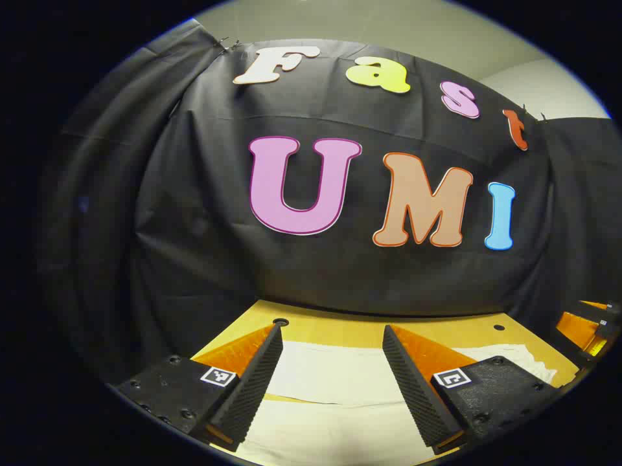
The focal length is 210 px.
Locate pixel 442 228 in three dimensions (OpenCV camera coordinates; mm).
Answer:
(342, -17, 465)

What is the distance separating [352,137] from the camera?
0.472 meters

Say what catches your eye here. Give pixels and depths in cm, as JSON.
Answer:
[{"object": "table", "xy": [337, 327], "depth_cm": 48.3}]

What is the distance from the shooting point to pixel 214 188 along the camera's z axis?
55.0 centimetres

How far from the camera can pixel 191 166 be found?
541mm

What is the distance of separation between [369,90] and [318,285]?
2.156 feet

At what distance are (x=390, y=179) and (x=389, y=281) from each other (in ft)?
0.999

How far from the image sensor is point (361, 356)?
0.353 meters

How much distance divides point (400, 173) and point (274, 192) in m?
0.325

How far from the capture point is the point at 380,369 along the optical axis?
1.005ft

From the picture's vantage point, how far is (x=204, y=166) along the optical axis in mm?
541

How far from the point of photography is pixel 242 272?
60.8 centimetres

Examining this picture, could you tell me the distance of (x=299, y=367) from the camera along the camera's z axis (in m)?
0.319

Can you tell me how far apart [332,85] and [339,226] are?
47.9 cm

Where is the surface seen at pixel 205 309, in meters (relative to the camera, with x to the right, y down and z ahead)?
(-0.380, 0.297, 0.615)
